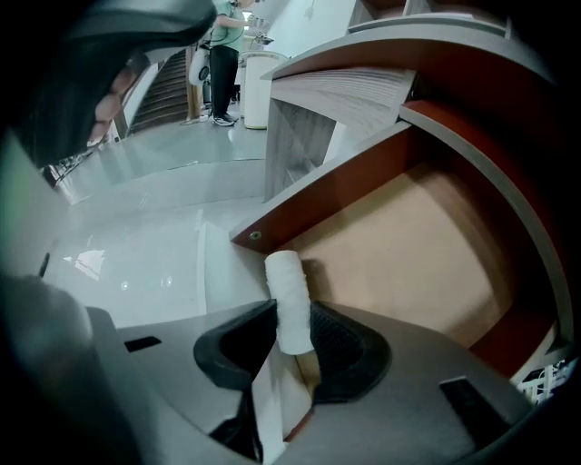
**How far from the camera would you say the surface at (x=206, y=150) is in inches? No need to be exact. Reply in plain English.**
29 inches or so.

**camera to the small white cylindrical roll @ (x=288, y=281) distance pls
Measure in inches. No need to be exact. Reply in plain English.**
The depth is 4 inches.

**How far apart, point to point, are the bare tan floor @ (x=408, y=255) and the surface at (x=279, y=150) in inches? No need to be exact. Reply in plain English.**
My estimate is 28 inches.

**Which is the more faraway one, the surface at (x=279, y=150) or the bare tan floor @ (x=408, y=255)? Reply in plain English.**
Probably the surface at (x=279, y=150).

